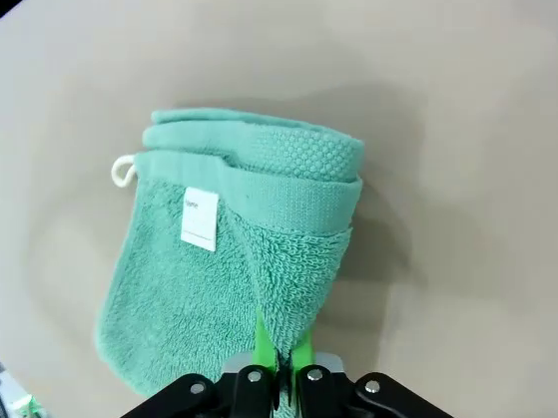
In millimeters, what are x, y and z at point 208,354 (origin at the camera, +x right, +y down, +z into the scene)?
(-38, 76, 178)

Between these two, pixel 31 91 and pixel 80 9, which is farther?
pixel 31 91

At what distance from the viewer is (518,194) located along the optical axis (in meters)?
0.15

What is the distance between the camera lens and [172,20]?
0.23 metres

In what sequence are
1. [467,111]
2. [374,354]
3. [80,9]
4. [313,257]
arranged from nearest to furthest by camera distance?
[313,257], [467,111], [374,354], [80,9]

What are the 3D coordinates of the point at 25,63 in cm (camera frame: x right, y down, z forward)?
(-31.1, -18.2, 34.1)

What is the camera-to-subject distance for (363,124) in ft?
0.59

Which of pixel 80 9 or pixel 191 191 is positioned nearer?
pixel 191 191

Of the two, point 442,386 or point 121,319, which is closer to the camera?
point 442,386

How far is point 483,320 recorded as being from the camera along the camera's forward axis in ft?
0.52

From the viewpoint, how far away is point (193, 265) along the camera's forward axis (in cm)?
18.8

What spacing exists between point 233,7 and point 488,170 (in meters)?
0.18

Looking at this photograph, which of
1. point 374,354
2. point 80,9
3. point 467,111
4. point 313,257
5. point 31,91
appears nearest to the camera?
point 313,257

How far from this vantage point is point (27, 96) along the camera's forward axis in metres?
0.34

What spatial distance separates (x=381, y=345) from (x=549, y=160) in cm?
13.2

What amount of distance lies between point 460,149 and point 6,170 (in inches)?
19.14

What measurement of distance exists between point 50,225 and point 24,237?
0.08 m

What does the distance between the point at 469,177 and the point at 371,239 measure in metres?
0.06

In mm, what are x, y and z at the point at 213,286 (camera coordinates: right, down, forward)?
(-34, 40, 181)

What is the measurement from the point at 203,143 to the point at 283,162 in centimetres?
6.5

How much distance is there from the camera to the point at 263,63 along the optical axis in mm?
202

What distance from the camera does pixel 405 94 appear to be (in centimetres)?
16.9

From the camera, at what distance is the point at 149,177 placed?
206mm
